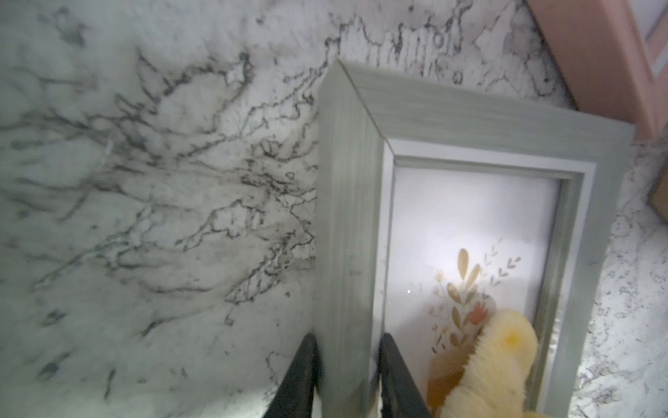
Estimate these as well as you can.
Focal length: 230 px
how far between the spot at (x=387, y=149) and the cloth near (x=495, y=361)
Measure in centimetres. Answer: 9.5cm
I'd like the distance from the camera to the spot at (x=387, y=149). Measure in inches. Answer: 2.7in
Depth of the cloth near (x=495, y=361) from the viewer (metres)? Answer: 0.097m
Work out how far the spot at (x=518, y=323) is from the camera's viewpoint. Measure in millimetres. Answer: 106mm
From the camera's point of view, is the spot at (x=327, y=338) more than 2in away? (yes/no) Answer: Yes
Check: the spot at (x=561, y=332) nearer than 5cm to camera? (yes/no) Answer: No
